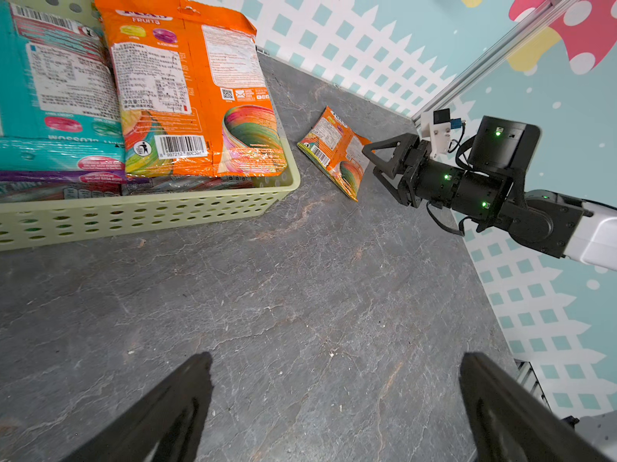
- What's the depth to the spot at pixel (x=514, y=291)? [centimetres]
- about 64.1 cm
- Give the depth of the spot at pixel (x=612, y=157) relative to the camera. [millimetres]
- about 486 mm
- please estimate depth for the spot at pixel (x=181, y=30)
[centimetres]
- about 25.4 cm
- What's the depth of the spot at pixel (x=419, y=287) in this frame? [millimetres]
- about 484 mm
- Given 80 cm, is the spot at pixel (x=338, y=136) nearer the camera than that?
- yep
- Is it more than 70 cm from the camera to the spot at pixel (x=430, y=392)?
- nope
